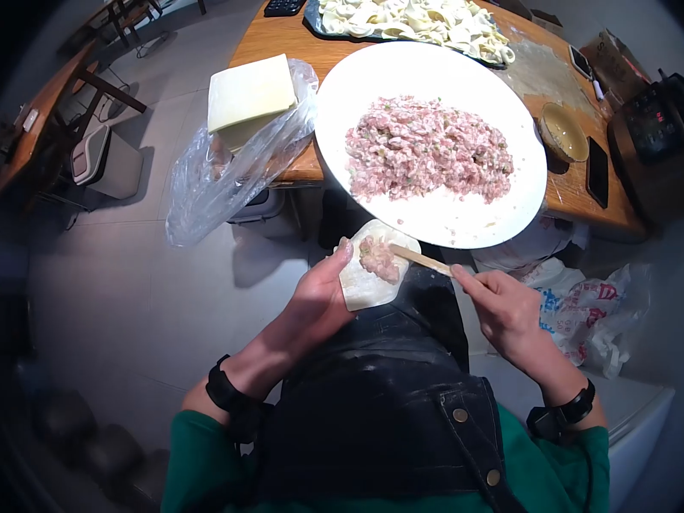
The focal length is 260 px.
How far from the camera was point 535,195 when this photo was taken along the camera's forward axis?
0.299 metres

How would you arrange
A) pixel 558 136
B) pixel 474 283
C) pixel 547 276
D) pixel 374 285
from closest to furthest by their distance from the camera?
pixel 474 283
pixel 374 285
pixel 558 136
pixel 547 276

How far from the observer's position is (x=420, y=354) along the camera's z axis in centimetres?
32.2

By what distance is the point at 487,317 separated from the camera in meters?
0.238

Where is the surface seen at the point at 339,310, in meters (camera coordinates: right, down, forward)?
(-0.003, 0.057, 0.274)

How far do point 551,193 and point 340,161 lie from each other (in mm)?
354

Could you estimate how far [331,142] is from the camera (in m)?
0.299

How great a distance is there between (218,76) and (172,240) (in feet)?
0.717

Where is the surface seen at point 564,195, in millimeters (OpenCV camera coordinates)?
(385, -113, 328)

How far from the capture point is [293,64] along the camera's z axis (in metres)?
0.267

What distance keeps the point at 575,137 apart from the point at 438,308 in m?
0.410

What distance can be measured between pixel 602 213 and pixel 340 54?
585 millimetres

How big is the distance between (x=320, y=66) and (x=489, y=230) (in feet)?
1.160

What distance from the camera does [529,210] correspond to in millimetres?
295

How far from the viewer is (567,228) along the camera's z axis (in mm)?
637

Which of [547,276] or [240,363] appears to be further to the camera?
[547,276]

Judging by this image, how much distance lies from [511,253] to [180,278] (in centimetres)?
135.4

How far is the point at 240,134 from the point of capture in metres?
0.266

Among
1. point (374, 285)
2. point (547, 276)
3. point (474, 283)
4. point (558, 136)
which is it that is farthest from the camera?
point (547, 276)

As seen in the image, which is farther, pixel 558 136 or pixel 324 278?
pixel 558 136

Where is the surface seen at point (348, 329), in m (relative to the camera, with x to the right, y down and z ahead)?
(0.010, 0.111, 0.392)

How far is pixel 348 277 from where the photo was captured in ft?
0.913

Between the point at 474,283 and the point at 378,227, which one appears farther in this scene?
the point at 378,227
